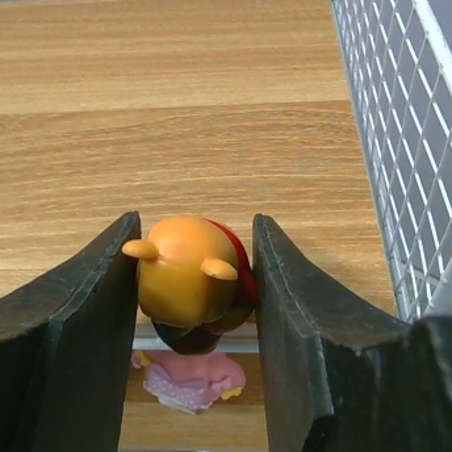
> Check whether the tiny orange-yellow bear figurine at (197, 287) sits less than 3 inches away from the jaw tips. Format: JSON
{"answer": true}
